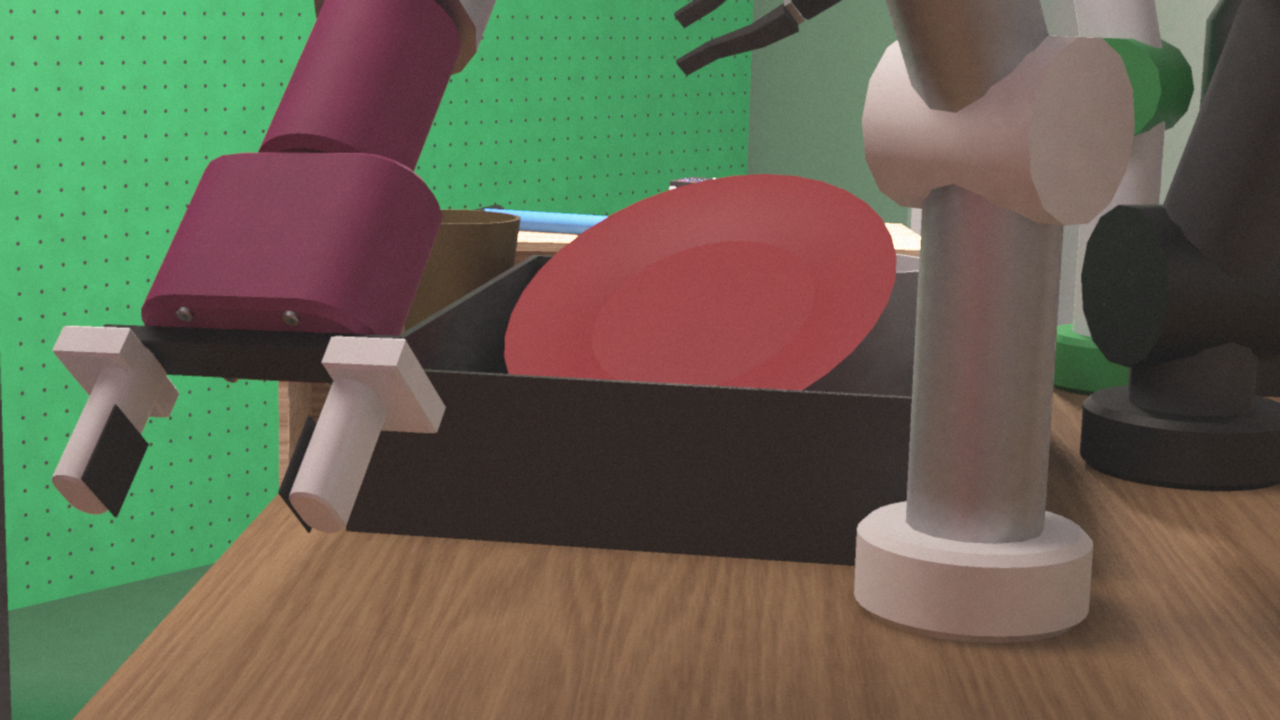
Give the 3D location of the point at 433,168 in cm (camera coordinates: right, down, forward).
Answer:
(-45.0, -41.7, 440.7)

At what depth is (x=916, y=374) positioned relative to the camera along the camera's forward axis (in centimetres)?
79.6

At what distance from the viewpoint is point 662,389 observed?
0.872 m

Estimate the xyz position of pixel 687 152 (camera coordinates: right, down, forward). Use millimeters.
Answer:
(118, -516, 5030)

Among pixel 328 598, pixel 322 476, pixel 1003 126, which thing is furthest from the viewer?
pixel 328 598

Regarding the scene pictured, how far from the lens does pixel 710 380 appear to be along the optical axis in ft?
3.330

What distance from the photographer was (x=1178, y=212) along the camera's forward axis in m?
1.017

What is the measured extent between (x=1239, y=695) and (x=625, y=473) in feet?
0.921

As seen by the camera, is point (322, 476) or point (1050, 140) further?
point (1050, 140)

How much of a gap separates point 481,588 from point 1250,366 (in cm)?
44.6

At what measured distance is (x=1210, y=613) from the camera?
819mm

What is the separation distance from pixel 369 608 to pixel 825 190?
0.408 meters

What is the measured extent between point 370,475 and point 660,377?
18.8 cm

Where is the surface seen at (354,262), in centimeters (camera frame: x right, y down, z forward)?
(-7.9, -2.7, 56.1)

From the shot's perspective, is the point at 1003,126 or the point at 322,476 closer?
the point at 322,476

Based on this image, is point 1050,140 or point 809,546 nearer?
point 1050,140

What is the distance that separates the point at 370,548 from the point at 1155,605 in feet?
1.091

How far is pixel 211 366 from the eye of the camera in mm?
578

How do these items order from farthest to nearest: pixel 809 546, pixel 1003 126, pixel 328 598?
pixel 809 546 → pixel 328 598 → pixel 1003 126

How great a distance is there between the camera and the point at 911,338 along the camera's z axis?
3.526ft

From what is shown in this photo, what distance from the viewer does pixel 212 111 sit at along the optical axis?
3955 millimetres

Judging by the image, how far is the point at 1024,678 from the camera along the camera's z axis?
2.409ft

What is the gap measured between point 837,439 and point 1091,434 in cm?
24.7
